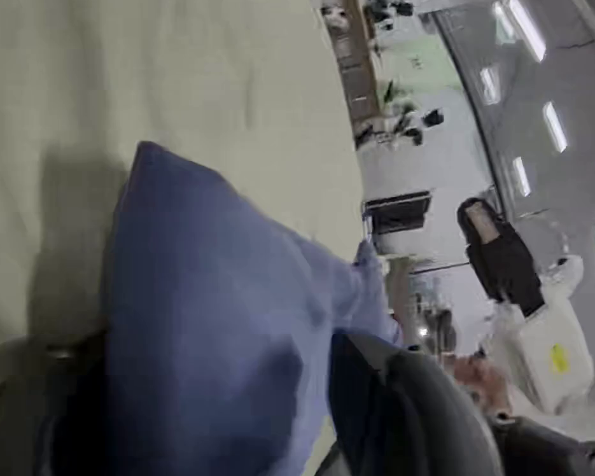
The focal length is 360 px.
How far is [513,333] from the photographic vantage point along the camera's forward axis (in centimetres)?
28.7

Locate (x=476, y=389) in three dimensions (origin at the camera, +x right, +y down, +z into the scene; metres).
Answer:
(0.175, 0.149, 0.314)

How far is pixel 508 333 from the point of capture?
292mm

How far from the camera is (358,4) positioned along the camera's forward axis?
1456mm

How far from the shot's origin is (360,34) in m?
1.675

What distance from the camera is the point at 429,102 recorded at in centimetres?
485.6

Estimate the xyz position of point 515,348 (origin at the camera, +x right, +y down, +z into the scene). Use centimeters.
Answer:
(19.4, 10.3, 28.5)

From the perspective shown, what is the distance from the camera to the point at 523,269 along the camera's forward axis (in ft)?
0.978

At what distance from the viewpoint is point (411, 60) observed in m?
5.039

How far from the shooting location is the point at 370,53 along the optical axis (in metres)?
1.802

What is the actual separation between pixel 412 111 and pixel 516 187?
275.3cm

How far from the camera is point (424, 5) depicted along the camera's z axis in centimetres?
593.3

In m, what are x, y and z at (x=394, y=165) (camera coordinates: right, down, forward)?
(1.450, -1.029, 5.215)
